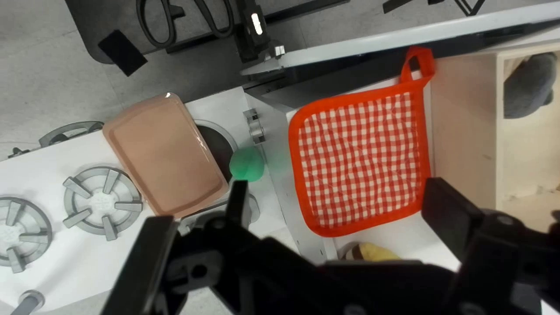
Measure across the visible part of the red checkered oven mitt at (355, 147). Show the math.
Real size ≈ 10.6 cm
Opposite edges: (292, 166), (425, 127)
Size in pixels = √((425 − 292)² + (166 − 127)²) = 139 px
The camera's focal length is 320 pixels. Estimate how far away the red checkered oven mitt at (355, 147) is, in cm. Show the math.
Depth = focal length × real size / size in pixels = 320 × 10.6 / 139 = 24.4 cm
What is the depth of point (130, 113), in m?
0.566
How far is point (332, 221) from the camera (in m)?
0.248
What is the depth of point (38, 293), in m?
0.621
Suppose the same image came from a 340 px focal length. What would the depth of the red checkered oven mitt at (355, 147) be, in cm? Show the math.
Depth = focal length × real size / size in pixels = 340 × 10.6 / 139 = 25.9 cm
